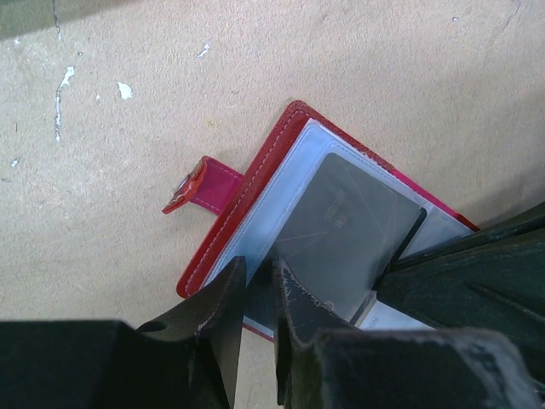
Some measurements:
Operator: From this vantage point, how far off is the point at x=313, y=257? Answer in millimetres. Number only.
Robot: 155
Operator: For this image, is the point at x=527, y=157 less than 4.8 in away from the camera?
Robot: No
